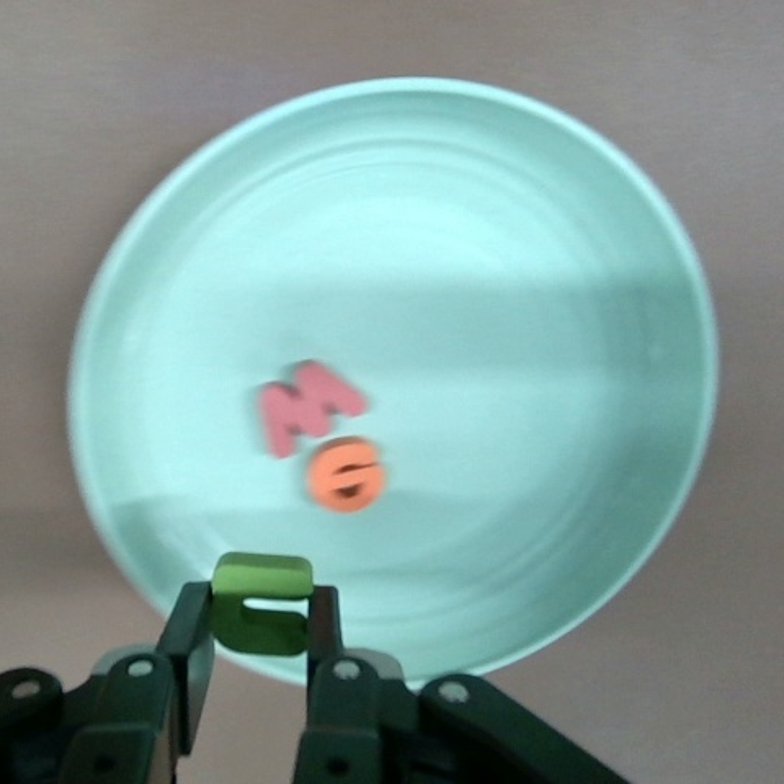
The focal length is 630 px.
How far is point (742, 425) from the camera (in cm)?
22.9
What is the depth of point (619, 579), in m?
0.215
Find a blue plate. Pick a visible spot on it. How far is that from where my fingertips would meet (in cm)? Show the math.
Where the fingertips would meet: pixel (263, 624), depth ≈ 16.4 cm
Blue plate: pixel (433, 237), depth ≈ 19.9 cm
Ahead = object depth − fingertip depth = 19.9 − 16.4 = 3.5 cm
Right of the fingertips ≈ 5.1 cm
Down from the fingertips ≈ -10.9 cm
Distance = √(ahead² + right² + down²) = √(3.5² + 5.1² + (-10.9)²) = 12.5 cm
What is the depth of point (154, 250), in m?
0.182
